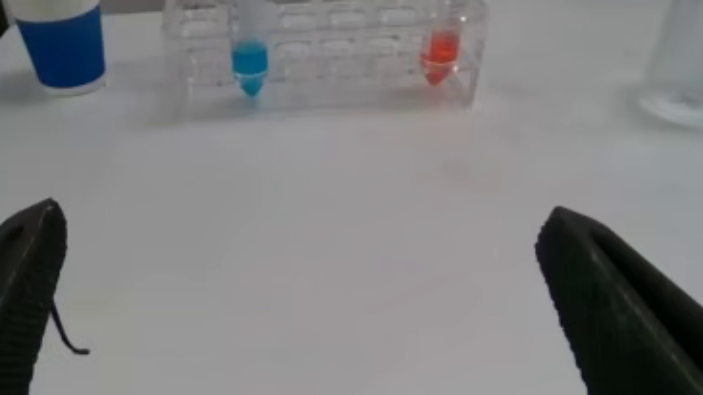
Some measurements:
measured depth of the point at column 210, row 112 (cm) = 49.1
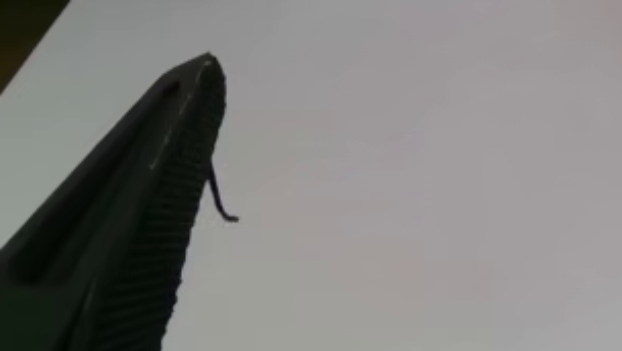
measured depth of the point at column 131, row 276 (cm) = 8.3
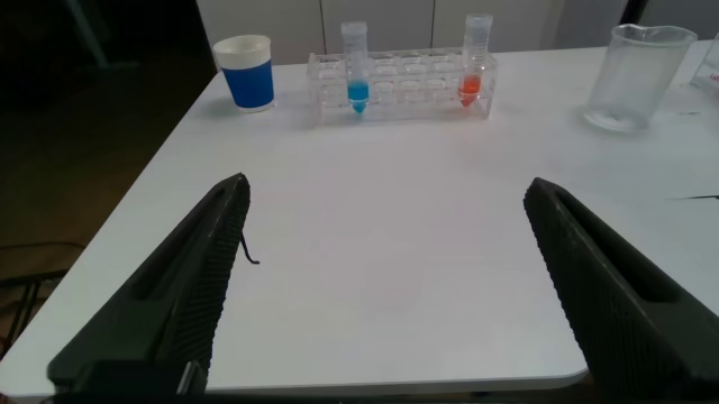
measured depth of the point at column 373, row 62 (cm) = 48.2
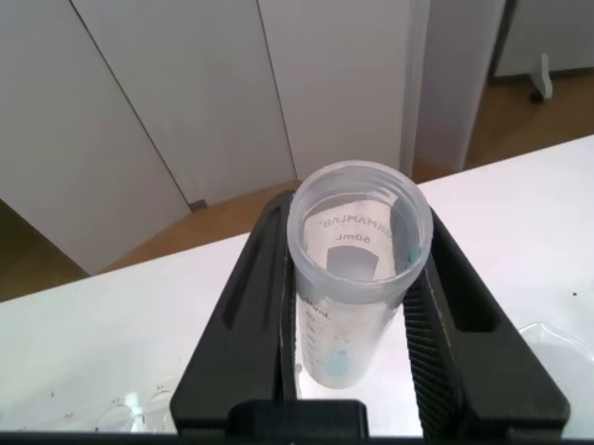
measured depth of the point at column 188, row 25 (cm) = 96.1
